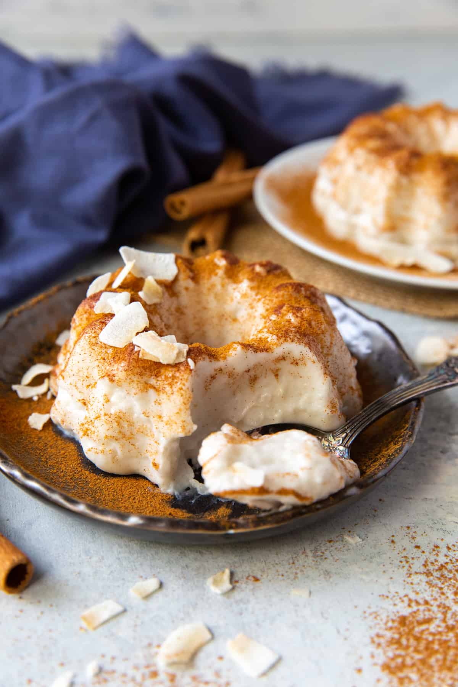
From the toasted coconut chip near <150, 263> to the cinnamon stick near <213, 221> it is 15.3 cm.
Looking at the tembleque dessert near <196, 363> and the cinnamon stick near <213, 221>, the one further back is the cinnamon stick.
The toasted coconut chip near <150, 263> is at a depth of 38.4 cm.
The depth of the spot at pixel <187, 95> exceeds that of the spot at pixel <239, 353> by 22.3 cm.
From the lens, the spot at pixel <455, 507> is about 35.7 cm away.
